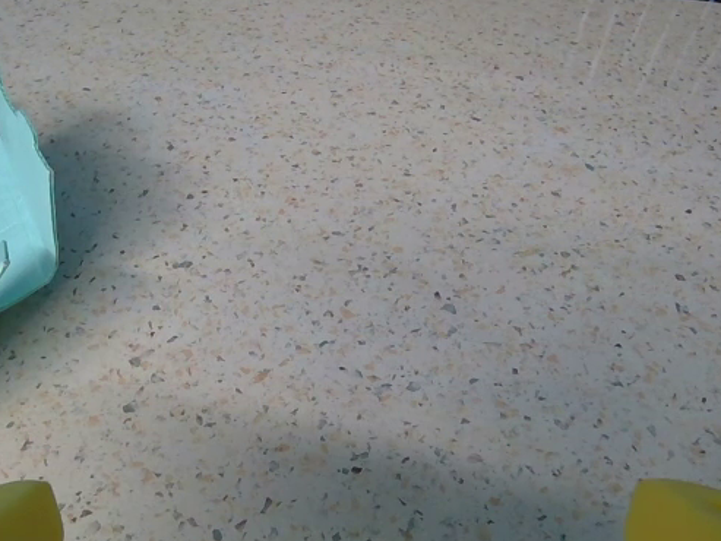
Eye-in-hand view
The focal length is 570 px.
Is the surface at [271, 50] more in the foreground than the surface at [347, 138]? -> No
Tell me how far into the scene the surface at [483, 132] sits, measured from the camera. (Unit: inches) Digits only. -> 11.0
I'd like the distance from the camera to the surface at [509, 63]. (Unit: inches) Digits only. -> 12.6
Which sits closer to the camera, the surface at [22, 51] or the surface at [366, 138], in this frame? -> surface at [366, 138]
